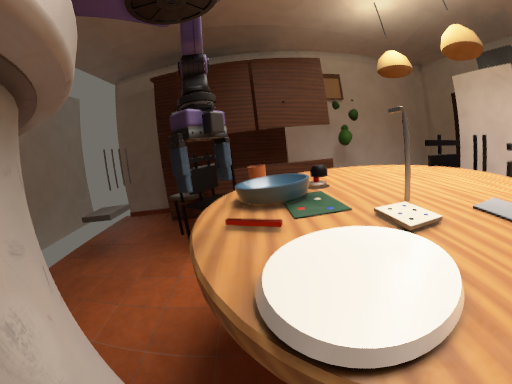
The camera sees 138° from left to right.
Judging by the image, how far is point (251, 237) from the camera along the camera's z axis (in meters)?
0.437

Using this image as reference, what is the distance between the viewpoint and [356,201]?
0.583m

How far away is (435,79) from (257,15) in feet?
13.393

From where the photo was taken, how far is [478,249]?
20.6 cm

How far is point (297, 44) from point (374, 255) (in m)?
3.813

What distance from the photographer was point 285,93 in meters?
2.346

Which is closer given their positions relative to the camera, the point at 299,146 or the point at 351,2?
the point at 351,2

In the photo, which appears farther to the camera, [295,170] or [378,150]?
[378,150]

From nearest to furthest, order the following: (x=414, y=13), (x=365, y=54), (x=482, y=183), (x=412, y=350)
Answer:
(x=412, y=350)
(x=482, y=183)
(x=414, y=13)
(x=365, y=54)

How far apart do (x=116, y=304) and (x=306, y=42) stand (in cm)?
421.6

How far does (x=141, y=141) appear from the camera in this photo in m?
3.426

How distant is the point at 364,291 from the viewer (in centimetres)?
19.3

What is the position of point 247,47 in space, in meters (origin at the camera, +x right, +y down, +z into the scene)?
(-0.143, -2.423, 2.997)

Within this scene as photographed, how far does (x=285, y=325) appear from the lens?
0.165 m

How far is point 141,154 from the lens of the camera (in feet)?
11.391

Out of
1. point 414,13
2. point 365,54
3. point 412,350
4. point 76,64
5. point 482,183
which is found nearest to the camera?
point 412,350

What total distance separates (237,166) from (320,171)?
249.0 cm

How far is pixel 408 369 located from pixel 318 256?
0.198 m

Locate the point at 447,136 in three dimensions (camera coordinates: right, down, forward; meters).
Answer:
(4.134, -1.198, 3.159)

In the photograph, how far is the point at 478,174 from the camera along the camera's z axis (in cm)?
66.5

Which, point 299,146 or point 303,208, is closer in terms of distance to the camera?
point 303,208

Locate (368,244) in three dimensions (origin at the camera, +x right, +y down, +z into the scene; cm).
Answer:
(17.4, 8.1, 29.1)

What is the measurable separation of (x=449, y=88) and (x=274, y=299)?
5252mm
